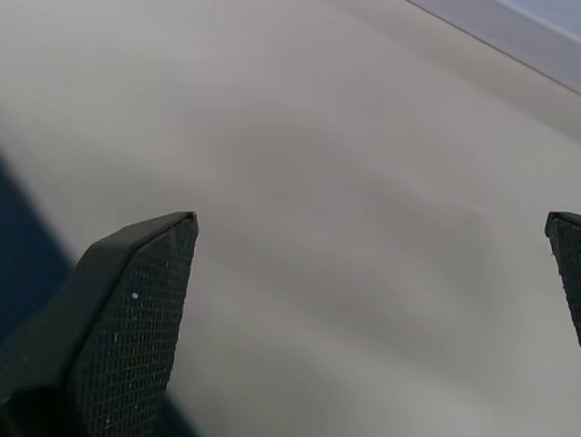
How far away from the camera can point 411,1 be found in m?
0.186

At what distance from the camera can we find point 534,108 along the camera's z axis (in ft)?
0.569

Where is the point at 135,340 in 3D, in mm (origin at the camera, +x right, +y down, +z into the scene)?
(-21, 17, 74)

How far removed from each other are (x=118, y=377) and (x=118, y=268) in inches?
0.55

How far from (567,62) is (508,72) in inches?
0.78

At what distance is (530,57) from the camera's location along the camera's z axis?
0.175m

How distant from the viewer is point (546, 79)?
179mm

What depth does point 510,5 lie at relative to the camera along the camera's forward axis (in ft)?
0.555

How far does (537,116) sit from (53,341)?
165 mm

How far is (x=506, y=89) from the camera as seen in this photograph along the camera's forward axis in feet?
0.578

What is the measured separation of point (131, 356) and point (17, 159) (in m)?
0.112

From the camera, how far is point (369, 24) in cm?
18.6

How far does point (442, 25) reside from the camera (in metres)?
0.187

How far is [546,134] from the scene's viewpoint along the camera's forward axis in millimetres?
169

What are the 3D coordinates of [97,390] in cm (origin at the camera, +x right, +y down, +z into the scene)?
(-2.2, 2.0, 6.3)

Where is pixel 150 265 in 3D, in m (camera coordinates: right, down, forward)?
(-0.021, 0.007, 0.081)
